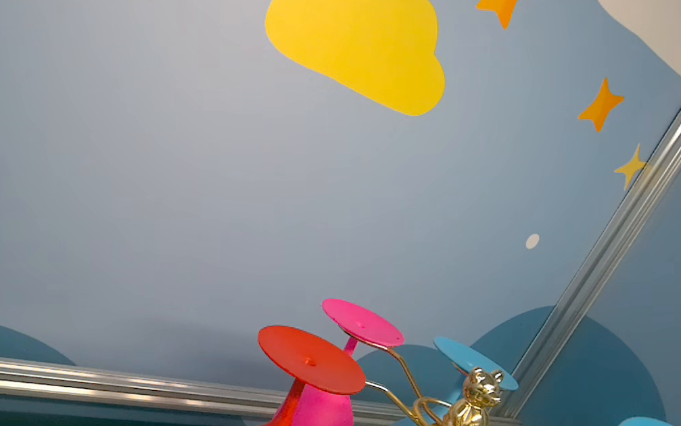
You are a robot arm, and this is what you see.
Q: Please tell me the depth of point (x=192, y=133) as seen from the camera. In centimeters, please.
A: Looks like 51.7 cm.
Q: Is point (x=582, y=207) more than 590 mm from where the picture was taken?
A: yes
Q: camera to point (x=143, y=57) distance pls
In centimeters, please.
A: Approximately 47.2 cm.
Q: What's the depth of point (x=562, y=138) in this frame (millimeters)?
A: Close to 805 mm.
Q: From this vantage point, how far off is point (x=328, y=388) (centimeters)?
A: Its depth is about 25.1 cm.
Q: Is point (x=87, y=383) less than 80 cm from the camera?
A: yes
